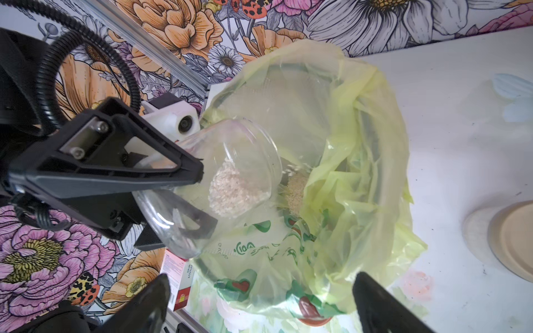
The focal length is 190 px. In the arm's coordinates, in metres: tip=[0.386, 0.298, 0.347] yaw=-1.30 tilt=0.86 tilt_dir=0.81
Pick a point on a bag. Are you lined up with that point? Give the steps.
Bag: pixel (282, 266)
Where the gripper would land if it went straight down: (349, 239)
Error right in the picture ≈ -0.024 m
Error up in the picture ≈ -0.008 m
Picture right, in the arm's axes = (cos(yaw), sin(yaw)) = (cos(-1.30), sin(-1.30)) = (0.267, -0.964)
Picture up, in the arm's axes = (-sin(yaw), cos(yaw)) = (0.964, 0.267)
Move = error right × picture right + error up × picture up = -0.024 × (0.267, -0.964) + (-0.008) × (0.964, 0.267) = (-0.014, 0.021) m
New position = tip + move = (0.386, 0.298) + (-0.014, 0.021) = (0.372, 0.319) m
Distance to move = √((-0.014)² + 0.021²) = 0.025 m
Lined up (within 0.02 m)? 0.025 ≥ 0.02, so no
